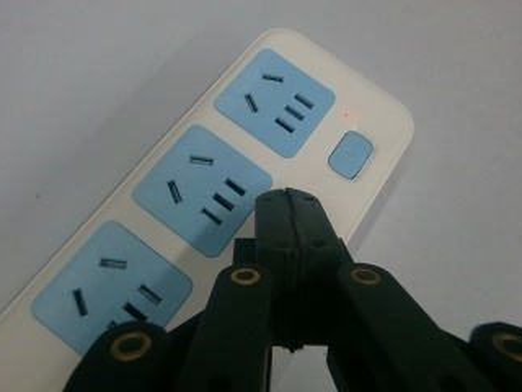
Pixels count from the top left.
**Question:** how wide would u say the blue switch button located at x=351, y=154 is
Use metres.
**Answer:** 0.010 metres.

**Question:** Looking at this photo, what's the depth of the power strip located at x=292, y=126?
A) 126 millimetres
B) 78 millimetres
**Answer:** A

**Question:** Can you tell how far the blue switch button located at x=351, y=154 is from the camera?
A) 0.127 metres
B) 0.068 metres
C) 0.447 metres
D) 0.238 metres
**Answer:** A

